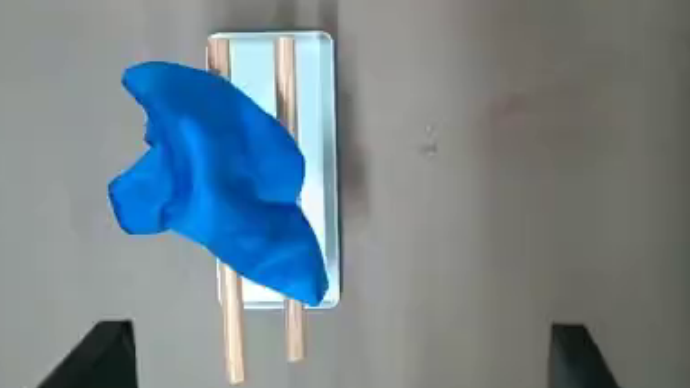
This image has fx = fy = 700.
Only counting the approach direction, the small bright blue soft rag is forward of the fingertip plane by 26.7 centimeters.
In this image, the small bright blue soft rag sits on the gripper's left.
